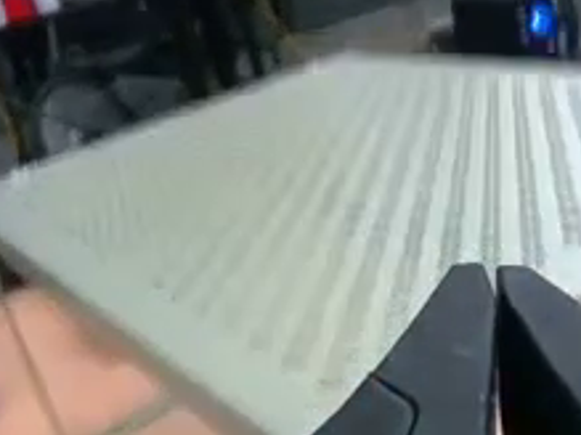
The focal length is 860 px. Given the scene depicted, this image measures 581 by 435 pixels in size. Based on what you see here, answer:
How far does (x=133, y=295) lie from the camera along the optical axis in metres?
0.264

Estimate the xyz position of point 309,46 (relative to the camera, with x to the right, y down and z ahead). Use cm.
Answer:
(12.3, -99.8, 502.0)

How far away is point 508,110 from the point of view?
34.5 centimetres

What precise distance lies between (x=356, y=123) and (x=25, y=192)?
15.0 cm

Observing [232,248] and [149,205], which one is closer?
[232,248]

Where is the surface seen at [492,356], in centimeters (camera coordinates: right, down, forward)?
(1.9, 1.3, 7.9)

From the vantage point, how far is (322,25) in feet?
16.481

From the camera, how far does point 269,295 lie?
240 millimetres

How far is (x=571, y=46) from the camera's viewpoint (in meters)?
3.513

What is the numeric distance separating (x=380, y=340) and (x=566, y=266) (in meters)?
0.050

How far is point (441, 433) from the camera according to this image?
0.066 m

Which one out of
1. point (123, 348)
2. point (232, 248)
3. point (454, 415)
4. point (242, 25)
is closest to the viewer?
point (454, 415)

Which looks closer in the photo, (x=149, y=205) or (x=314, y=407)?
(x=314, y=407)

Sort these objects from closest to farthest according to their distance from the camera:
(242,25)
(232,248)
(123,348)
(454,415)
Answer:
1. (454,415)
2. (123,348)
3. (232,248)
4. (242,25)

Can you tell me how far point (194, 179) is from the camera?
0.364m

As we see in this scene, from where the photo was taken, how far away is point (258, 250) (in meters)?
0.272

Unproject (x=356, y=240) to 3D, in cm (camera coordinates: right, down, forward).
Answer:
(2.1, 0.7, 26.1)

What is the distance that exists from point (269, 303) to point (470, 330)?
153 mm

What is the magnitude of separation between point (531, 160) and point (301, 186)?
8.6 cm

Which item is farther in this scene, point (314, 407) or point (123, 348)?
point (123, 348)

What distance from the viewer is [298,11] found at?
4.852m

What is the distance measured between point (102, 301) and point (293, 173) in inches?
3.91

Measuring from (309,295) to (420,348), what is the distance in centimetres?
15.3
